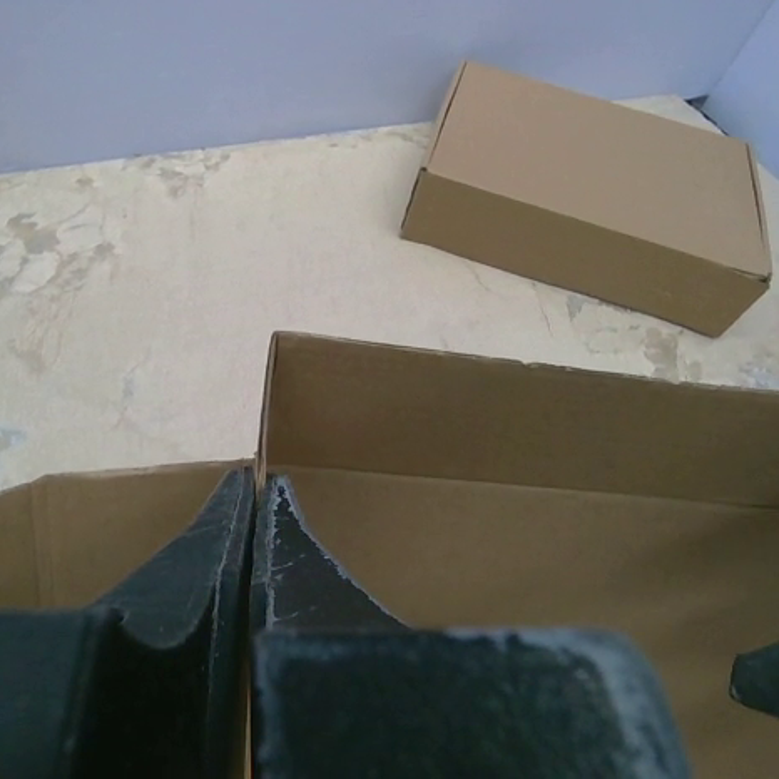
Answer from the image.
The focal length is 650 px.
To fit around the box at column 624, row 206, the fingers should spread 0.26 m.
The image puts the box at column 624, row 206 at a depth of 0.48 m.
